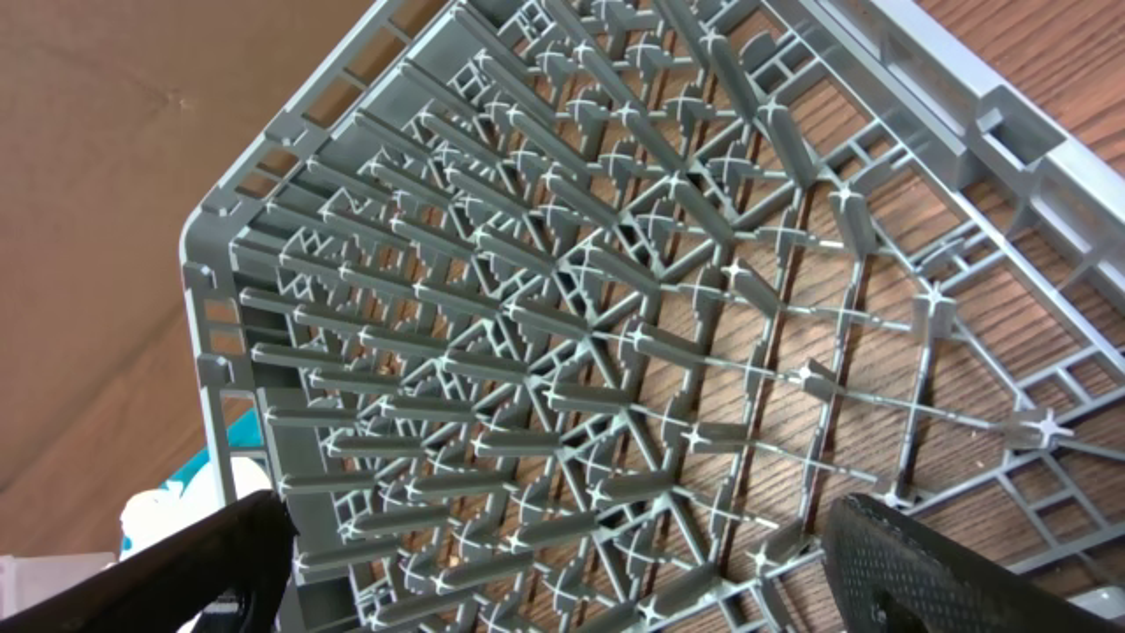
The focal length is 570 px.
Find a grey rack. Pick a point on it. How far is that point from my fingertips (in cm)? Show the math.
Where the fingertips would meet: pixel (556, 523), depth ≈ 9.5 cm
Grey rack: pixel (489, 236), depth ≈ 34.5 cm
Forward = object depth - fingertip depth = 34.5 - 9.5 = 25.0 cm
Right of the fingertips ≈ -4.1 cm
Down from the fingertips ≈ -8.2 cm
Distance = √(forward² + right² + down²) = √(25.0² + (-4.1)² + (-8.2)²) = 26.6 cm
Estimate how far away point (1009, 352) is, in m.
0.253
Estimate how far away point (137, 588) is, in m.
0.062
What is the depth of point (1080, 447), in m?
0.229
